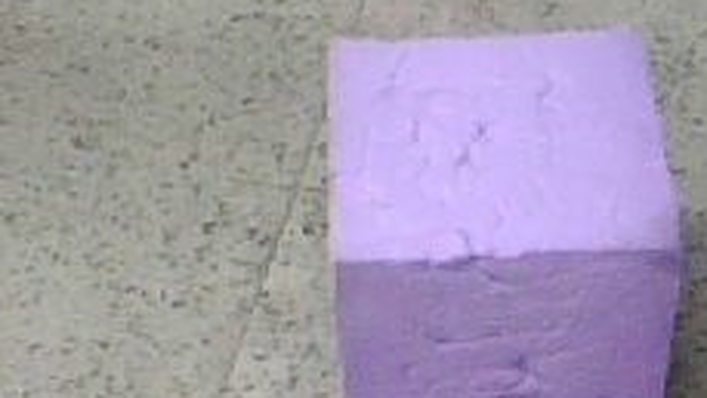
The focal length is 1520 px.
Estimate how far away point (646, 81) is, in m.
0.27
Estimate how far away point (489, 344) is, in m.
0.26
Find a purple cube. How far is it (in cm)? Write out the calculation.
Pixel: (507, 214)
Edges: (336, 262), (678, 242)
Apparent size = √((678 - 336)² + (262 - 242)²) = 343 px
True size ≈ 5.6 cm
Distance = focal length × true size / apparent size = 1520 × 5.6 / 343 = 24.8 cm
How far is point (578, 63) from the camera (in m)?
0.28
